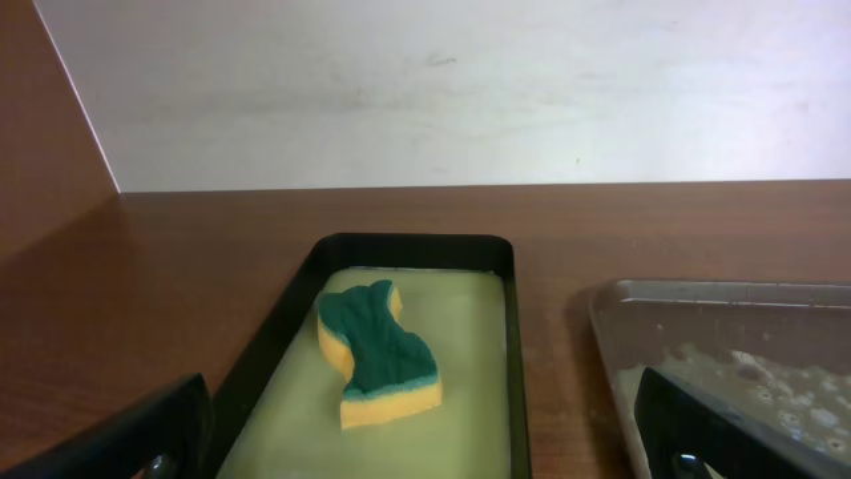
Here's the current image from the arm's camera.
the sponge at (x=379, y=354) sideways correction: left by 3.2 cm
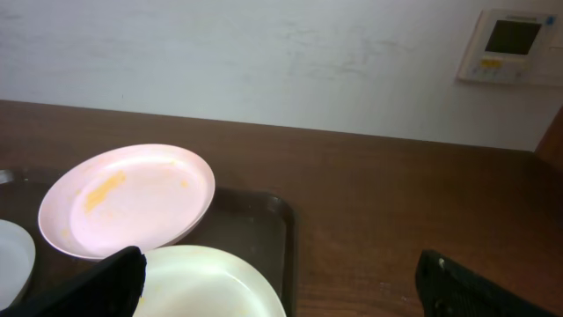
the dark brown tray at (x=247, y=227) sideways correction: left by 3.9 cm
